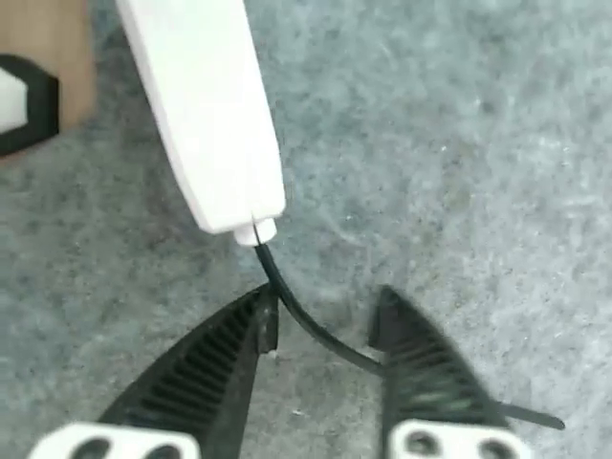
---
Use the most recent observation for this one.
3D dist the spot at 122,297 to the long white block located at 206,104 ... 0.06 m.
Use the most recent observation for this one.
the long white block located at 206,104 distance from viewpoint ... 0.08 m.
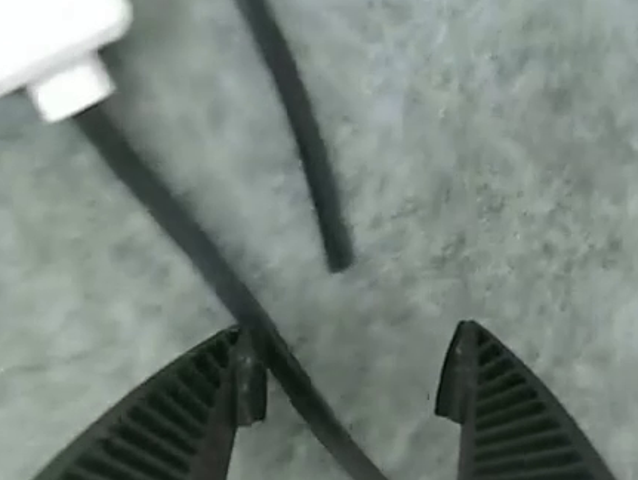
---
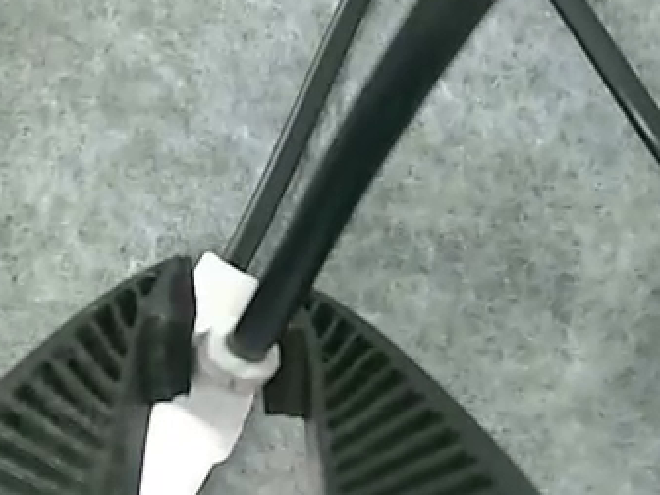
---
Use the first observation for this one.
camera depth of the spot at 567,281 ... 0.14 m.
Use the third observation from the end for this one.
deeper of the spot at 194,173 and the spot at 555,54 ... The spot at 555,54.
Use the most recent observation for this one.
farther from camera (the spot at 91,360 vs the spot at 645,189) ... The spot at 645,189.
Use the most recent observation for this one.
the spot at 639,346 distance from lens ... 0.17 m.
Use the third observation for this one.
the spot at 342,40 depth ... 0.17 m.
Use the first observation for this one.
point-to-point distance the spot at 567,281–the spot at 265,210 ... 0.11 m.
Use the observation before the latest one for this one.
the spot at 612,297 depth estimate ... 0.15 m.
